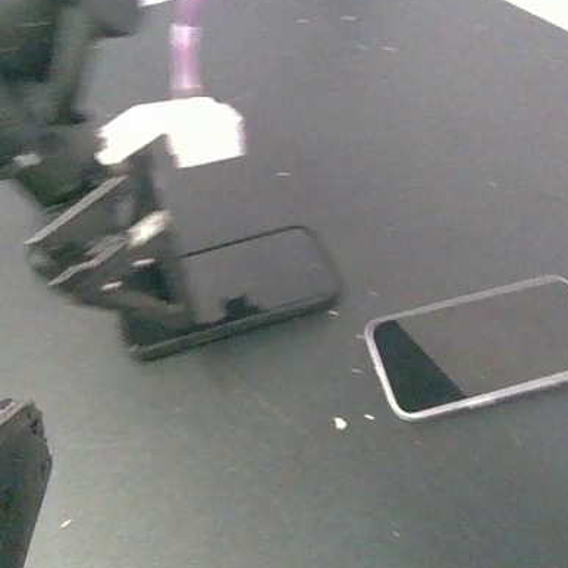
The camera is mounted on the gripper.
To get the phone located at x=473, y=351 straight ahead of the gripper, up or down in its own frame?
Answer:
down
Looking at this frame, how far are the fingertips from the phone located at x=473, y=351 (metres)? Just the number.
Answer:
0.295
